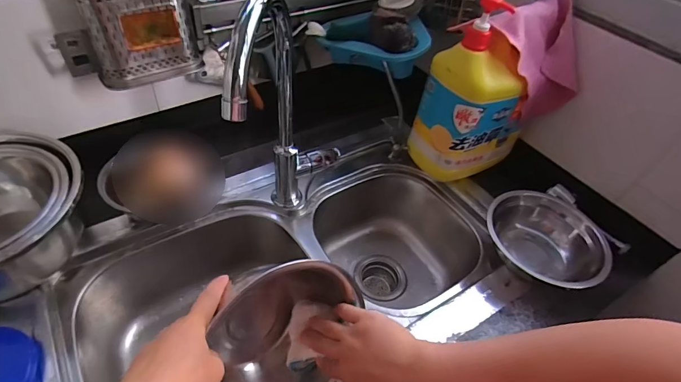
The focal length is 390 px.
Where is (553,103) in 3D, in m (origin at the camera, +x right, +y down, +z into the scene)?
(0.367, -0.151, 0.692)

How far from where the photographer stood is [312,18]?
752 mm

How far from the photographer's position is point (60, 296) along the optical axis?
21.45 inches

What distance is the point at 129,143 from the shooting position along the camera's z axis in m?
0.637

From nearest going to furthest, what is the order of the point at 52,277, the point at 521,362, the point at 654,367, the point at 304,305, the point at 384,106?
the point at 654,367
the point at 521,362
the point at 304,305
the point at 52,277
the point at 384,106

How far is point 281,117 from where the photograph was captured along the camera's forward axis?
57.6 cm

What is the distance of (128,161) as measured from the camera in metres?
0.629

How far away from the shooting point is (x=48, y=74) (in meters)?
0.598

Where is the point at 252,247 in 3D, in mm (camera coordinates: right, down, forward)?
(-164, 105, 710)

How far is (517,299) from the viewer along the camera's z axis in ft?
2.021

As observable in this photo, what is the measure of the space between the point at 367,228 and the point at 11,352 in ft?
2.111

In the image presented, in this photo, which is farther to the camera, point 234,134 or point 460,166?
point 234,134

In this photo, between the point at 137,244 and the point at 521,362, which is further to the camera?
the point at 137,244

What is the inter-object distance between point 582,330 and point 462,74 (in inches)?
16.77

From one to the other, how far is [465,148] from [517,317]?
286 mm

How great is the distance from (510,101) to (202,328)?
56.8 cm

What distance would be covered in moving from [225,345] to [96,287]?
0.283m

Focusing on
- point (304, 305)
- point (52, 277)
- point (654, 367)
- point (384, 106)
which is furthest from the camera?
point (384, 106)

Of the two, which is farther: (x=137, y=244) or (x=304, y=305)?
(x=137, y=244)

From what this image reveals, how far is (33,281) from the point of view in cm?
53.6

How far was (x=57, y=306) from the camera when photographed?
0.529 metres

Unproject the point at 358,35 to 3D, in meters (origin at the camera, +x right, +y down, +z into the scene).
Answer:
(0.032, -0.284, 0.717)

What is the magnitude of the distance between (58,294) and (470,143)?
689 mm
